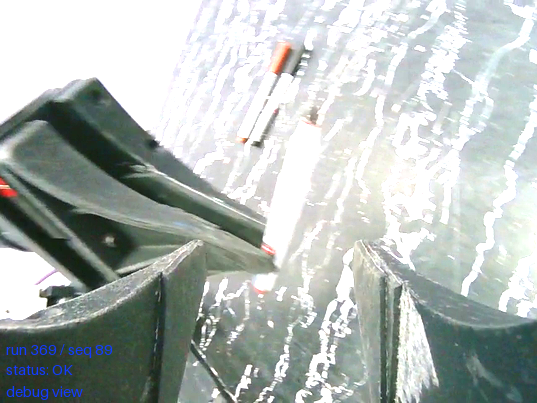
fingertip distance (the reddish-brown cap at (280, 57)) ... 389 mm
